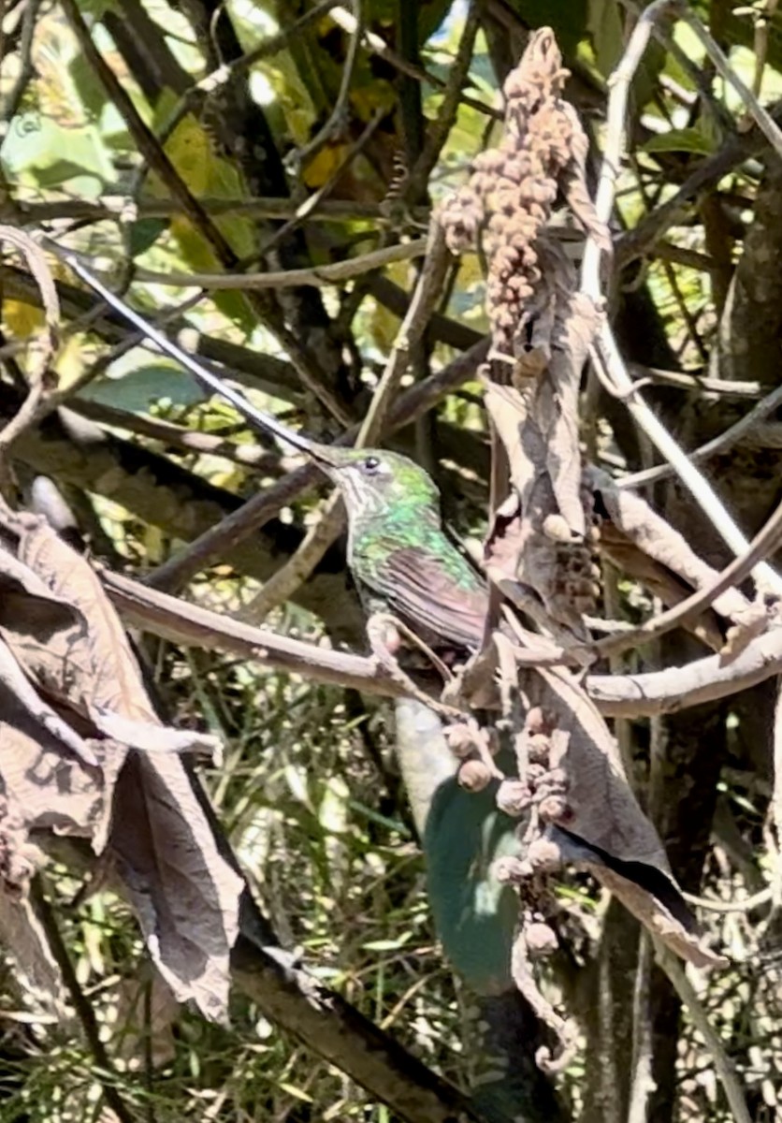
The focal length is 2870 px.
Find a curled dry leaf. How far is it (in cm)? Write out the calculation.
Location: (611, 816)
Edge pixels: (536, 670), (693, 962)
Span in the image = sqrt((693 - 536)^2 + (962 - 670)^2) = 332 px
Physical span: about 8.5 cm
Distance from the camera = focal length * physical span / span in the image = 2870 * 8.5 / 332 = 73.5 cm
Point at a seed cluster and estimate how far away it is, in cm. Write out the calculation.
Location: (518, 187)
Edge pixels: (496, 352), (547, 28)
Span in the image = sqrt((547 - 496)^2 + (352 - 28)^2) = 328 px
Physical span: about 8.3 cm
Distance from the camera = focal length * physical span / span in the image = 2870 * 8.3 / 328 = 72.6 cm
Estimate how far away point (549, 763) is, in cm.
73.0
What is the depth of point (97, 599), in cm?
76.8
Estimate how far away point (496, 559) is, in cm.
73.2
